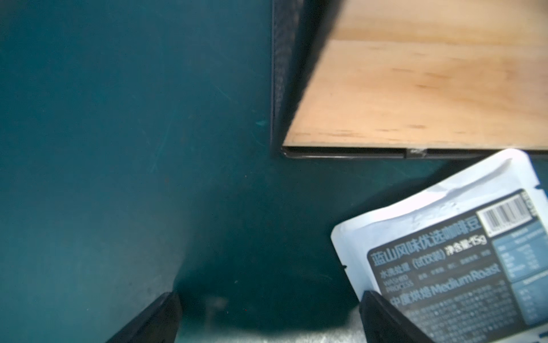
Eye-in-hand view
i need the depth for pixel 187,213
Round it.
About 0.09 m.
Measure the grey-blue pouch at 444,252 to pixel 248,127, straight line. Round it.
approx 0.11 m
Pixel 296,178 — depth? Round it.
Close to 0.09 m.
If I'm looking through this camera, how far away is the grey-blue pouch at 444,252? Round it.
Depth: 0.09 m.
How far away from the viewer does pixel 158,103 sit? Round it.
Roughly 0.09 m from the viewpoint.
